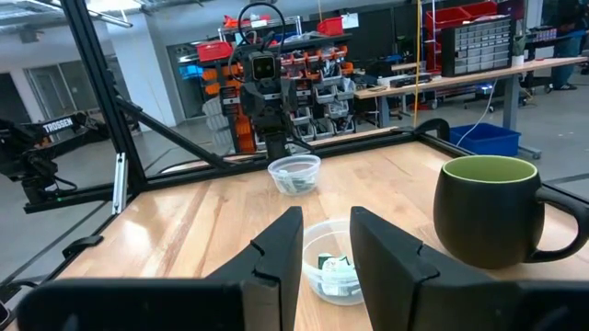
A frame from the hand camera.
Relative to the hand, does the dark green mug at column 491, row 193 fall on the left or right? I'm going with right.
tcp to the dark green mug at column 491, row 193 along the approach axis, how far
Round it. About 0.16 m, forward only.
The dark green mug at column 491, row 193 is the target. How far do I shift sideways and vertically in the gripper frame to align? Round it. The gripper should go 0.17 m right and 0.07 m down.
